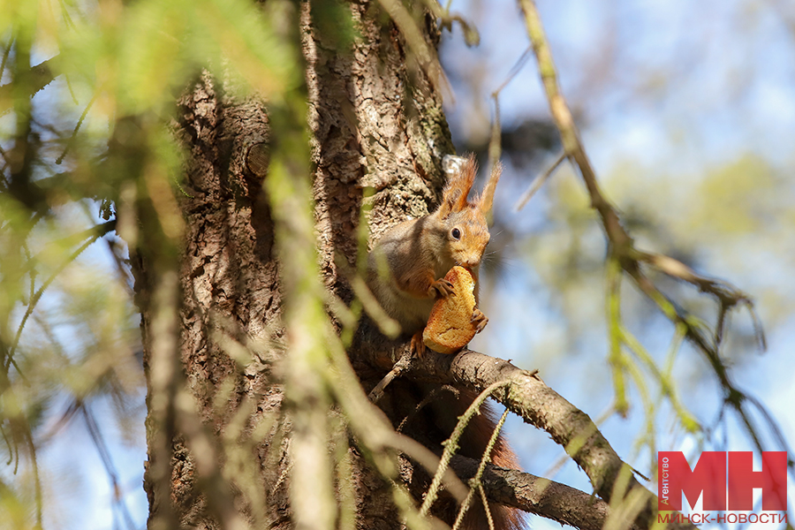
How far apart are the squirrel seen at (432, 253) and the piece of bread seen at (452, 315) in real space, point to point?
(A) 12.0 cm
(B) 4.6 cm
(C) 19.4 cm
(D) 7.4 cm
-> (C) 19.4 cm
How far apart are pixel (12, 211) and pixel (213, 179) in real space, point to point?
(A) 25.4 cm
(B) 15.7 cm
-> (A) 25.4 cm
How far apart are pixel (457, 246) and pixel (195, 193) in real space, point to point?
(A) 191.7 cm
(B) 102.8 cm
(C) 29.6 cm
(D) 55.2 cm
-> (C) 29.6 cm
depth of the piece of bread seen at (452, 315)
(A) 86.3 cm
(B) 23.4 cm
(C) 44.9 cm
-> (A) 86.3 cm
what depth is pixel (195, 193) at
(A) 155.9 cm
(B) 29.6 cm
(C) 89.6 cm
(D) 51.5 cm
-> (C) 89.6 cm
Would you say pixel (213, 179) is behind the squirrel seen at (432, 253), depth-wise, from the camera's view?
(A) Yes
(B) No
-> (B) No
